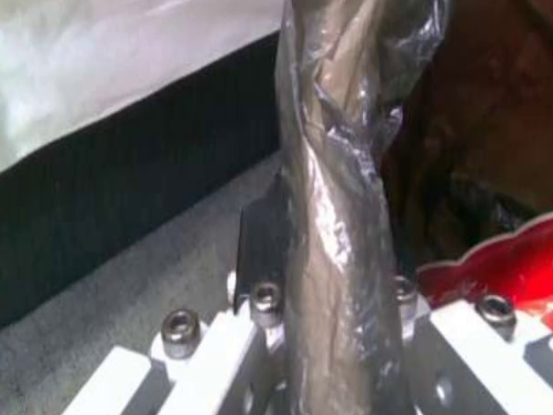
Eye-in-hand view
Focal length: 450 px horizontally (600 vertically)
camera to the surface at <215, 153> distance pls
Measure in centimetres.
It's roughly 24.3cm from the lens.
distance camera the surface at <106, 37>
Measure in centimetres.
Around 13.2cm.
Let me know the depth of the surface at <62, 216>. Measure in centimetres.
Its depth is about 19.8cm.
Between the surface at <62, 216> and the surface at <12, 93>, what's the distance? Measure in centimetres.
roughly 8.3cm
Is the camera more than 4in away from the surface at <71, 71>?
yes
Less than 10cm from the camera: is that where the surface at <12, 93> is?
no
